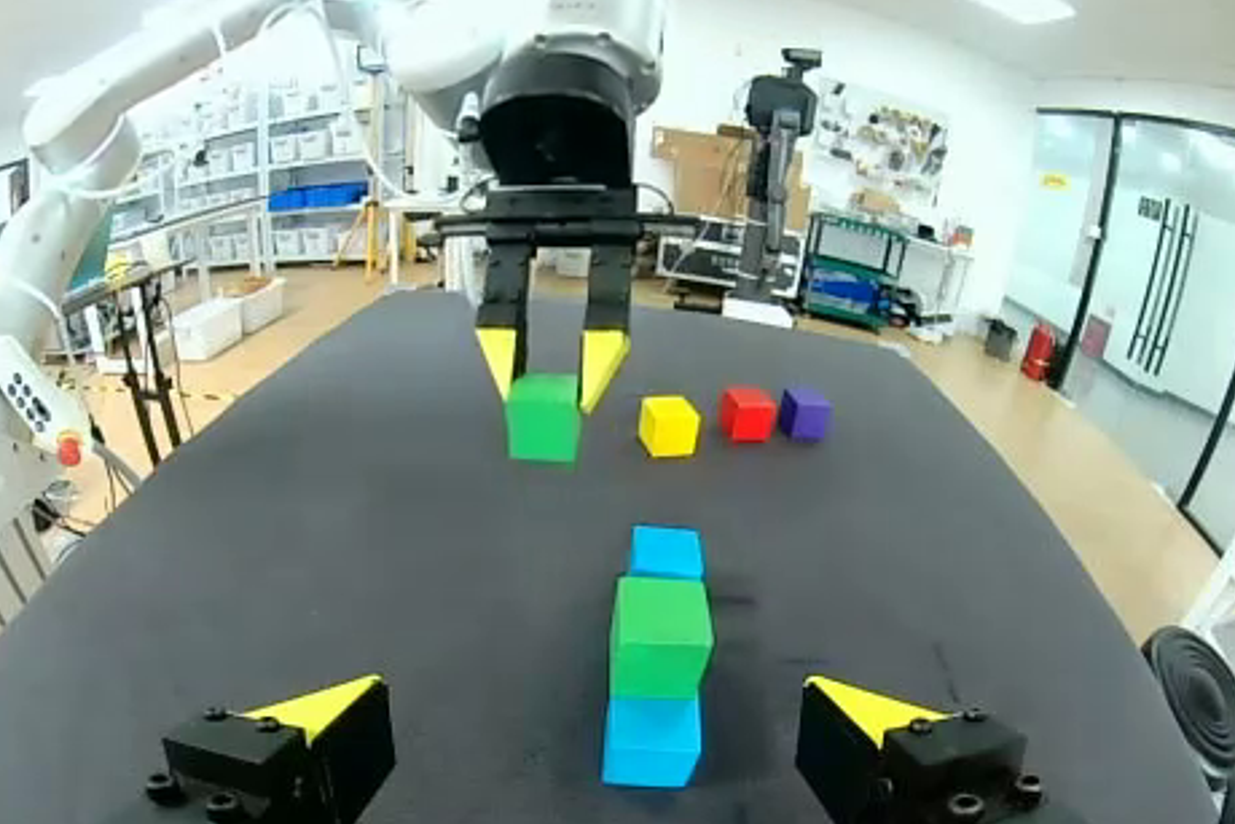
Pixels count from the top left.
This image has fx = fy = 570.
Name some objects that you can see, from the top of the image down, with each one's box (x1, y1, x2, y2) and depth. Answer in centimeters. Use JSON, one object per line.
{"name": "cardboard box", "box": [652, 126, 811, 231], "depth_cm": 348.1}
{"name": "white storage bin", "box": [236, 279, 285, 333], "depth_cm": 272.4}
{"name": "white storage bin", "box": [172, 298, 242, 362], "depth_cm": 228.0}
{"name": "red fire extinguisher", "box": [1020, 322, 1058, 381], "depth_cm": 344.8}
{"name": "purple cube", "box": [779, 387, 832, 443], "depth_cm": 41.5}
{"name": "red cube", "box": [720, 387, 779, 443], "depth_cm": 40.2}
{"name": "yellow cube", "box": [639, 395, 701, 459], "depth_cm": 37.2}
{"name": "blue cube", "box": [628, 526, 703, 580], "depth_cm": 25.1}
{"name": "blue cube", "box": [601, 698, 701, 789], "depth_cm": 17.1}

